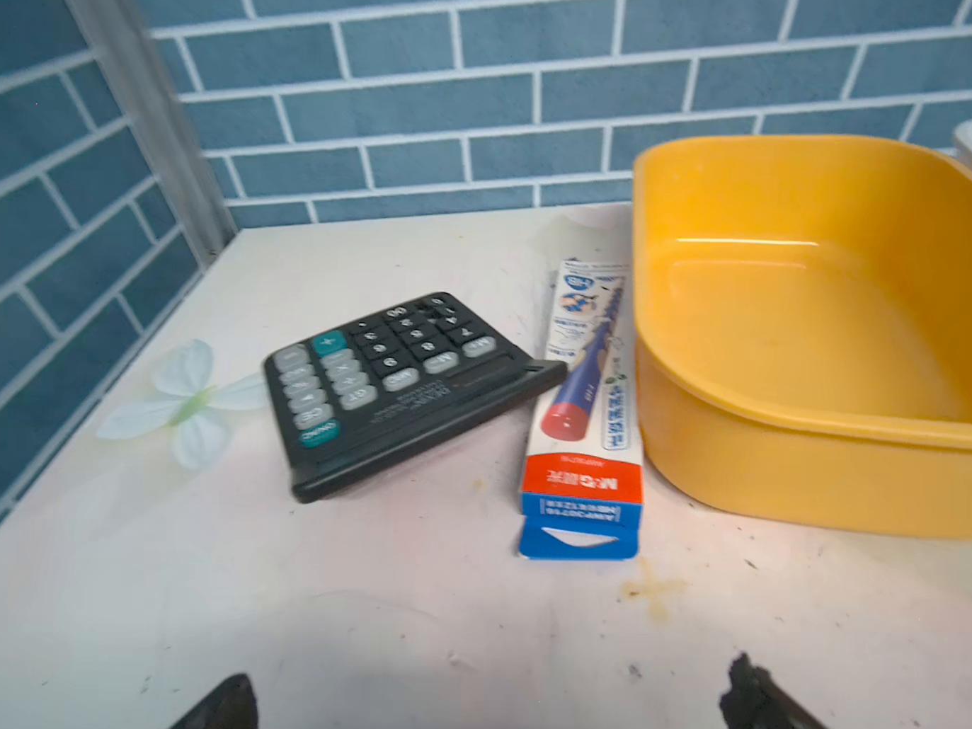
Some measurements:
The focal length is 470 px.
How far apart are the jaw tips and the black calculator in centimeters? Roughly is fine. Distance is 16 centimeters.
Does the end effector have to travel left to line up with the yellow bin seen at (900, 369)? no
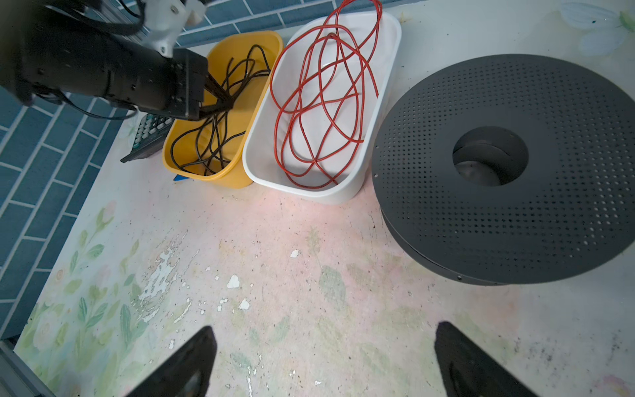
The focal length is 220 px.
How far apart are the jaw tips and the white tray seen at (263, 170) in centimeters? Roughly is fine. Distance is 25 centimeters.
